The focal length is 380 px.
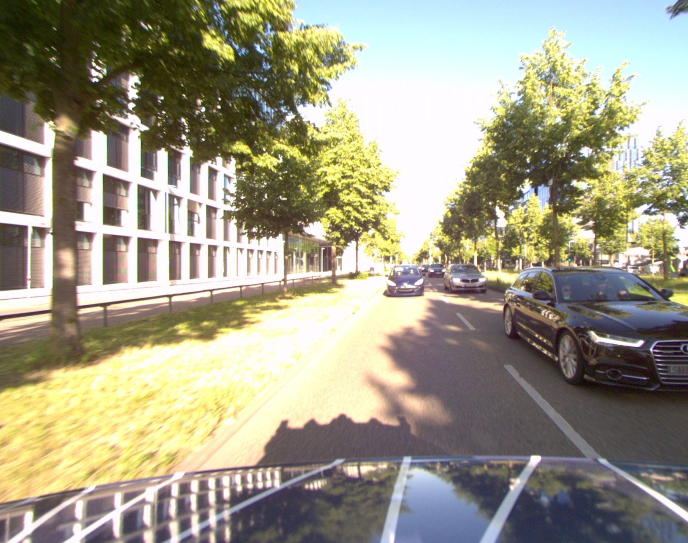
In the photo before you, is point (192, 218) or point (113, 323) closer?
point (113, 323)

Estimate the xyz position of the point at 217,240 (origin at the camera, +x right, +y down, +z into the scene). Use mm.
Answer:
(-10762, -2786, 36373)

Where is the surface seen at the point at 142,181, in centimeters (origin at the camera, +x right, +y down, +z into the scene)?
(-1250, -581, 2698)

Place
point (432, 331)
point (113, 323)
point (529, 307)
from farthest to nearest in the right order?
point (113, 323)
point (432, 331)
point (529, 307)

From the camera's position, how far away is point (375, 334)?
29.7 ft

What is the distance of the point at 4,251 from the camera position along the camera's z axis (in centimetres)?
1924

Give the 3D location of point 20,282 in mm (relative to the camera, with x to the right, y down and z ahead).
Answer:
(-14179, 497, 19911)

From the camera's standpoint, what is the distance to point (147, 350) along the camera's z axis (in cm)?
789

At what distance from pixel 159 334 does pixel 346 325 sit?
4336 millimetres

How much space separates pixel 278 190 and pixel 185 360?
365 inches

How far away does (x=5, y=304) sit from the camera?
1837 cm

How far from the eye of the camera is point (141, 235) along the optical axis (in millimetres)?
26917

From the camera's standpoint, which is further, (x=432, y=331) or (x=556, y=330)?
(x=432, y=331)

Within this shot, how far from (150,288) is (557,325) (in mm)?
27650

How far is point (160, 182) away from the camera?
28959 mm

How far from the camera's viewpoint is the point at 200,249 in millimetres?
34203

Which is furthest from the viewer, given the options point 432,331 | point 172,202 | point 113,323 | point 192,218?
point 192,218

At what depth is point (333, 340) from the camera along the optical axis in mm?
8484

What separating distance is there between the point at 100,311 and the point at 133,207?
18004 millimetres

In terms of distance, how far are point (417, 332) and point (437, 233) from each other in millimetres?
57112

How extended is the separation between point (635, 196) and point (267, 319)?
87.4 ft

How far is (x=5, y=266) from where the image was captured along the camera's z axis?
19.3 metres
